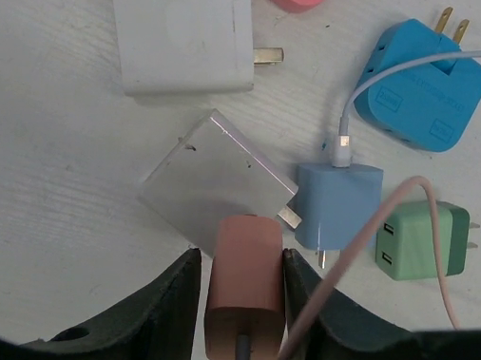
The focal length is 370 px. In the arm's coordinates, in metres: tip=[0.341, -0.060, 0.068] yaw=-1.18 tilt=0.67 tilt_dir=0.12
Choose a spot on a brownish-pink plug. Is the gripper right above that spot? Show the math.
Brownish-pink plug: pixel (246, 294)
Spot straight below the gripper: (243, 254)
Offset right in the image ≈ -0.004 m
Offset up in the image ≈ -0.002 m
Image right, in the arm's axes = (cos(yaw), sin(yaw)) = (cos(-1.18), sin(-1.18)) = (0.381, -0.925)
Image up, in the arm's axes = (-sin(yaw), cos(yaw)) = (0.925, 0.381)
Move = offset right · image right + offset up · image up = -0.004 · (0.381, -0.925) + (-0.002) · (0.925, 0.381) = (-0.003, 0.003) m
New position = tip + move = (0.341, -0.060) + (-0.003, 0.003) = (0.338, -0.057) m
Distance to move = √((-0.003)² + 0.003²) = 0.004 m
Lined up (within 0.02 m)? 0.004 < 0.02, so yes
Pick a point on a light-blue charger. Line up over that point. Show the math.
Light-blue charger: pixel (338, 204)
Spot straight below the gripper: (243, 254)
Offset right in the image ≈ 0.053 m
Offset up in the image ≈ 0.012 m
Image right, in the arm's axes = (cos(yaw), sin(yaw)) = (cos(-1.18), sin(-1.18)) = (0.381, -0.925)
Image up, in the arm's axes = (-sin(yaw), cos(yaw)) = (0.925, 0.381)
Move = offset right · image right + offset up · image up = 0.053 · (0.381, -0.925) + 0.012 · (0.925, 0.381) = (0.031, -0.044) m
New position = tip + move = (0.341, -0.060) + (0.031, -0.044) = (0.372, -0.104) m
Distance to move = √(0.031² + (-0.044)²) = 0.054 m
Lined up before the move (within 0.02 m)? 0.054 ≥ 0.02, so no
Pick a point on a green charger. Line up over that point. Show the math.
Green charger: pixel (424, 239)
Spot straight below the gripper: (243, 254)
Offset right in the image ≈ 0.107 m
Offset up in the image ≈ -0.011 m (measured parallel to the ground, though from here the point appears above the landing spot)
Image right, in the arm's axes = (cos(yaw), sin(yaw)) = (cos(-1.18), sin(-1.18)) = (0.381, -0.925)
Image up, in the arm's axes = (-sin(yaw), cos(yaw)) = (0.925, 0.381)
Move = offset right · image right + offset up · image up = 0.107 · (0.381, -0.925) + (-0.011) · (0.925, 0.381) = (0.031, -0.103) m
New position = tip + move = (0.341, -0.060) + (0.031, -0.103) = (0.372, -0.163) m
Distance to move = √(0.031² + (-0.103)²) = 0.108 m
Lined up before the move (within 0.02 m)? 0.108 ≥ 0.02, so no
